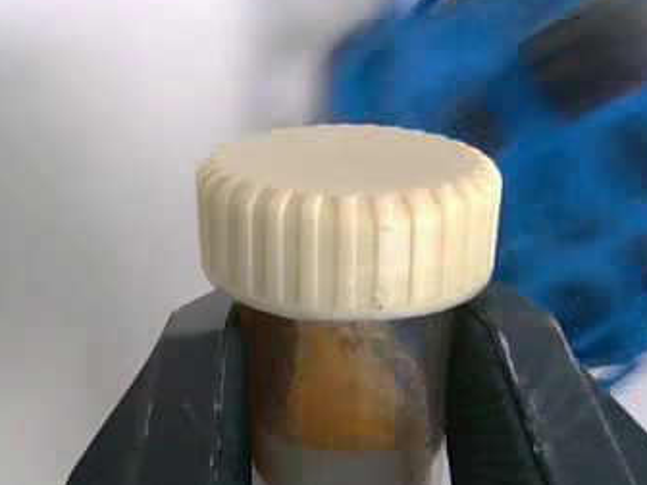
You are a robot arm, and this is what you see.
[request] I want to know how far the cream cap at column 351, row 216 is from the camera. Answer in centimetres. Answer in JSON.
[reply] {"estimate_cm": 7.0}
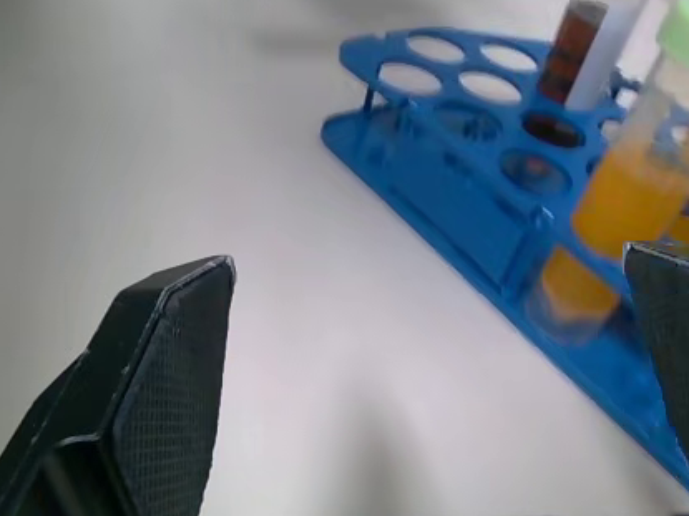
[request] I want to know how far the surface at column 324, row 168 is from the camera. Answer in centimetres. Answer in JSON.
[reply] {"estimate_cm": 29.5}
